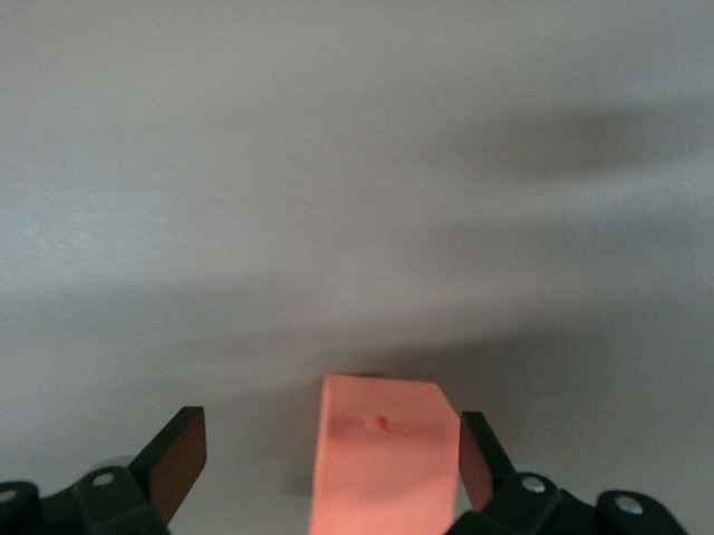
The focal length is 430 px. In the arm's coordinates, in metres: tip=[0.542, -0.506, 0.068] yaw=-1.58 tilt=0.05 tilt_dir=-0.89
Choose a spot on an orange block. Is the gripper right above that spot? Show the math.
Orange block: pixel (387, 443)
Where the gripper would land: (334, 415)
Gap right in the image: about 0.022 m
Gap up in the image: about -0.010 m
Image right, in the arm's axes = (cos(yaw), sin(yaw)) = (cos(-1.58), sin(-1.58)) = (-0.009, -1.000)
Image up, in the arm's axes = (-sin(yaw), cos(yaw)) = (1.000, -0.009)
Move = gap right * image right + gap up * image up = 0.022 * (-0.009, -1.000) + (-0.010) * (1.000, -0.009) = (-0.010, -0.022) m
Goal = tip + move = (0.542, -0.506) + (-0.010, -0.022) = (0.532, -0.528) m
Distance to move = sqrt((-0.010)^2 + (-0.022)^2) = 0.024 m
Lined up (within 0.02 m)? 0.024 >= 0.02, so no
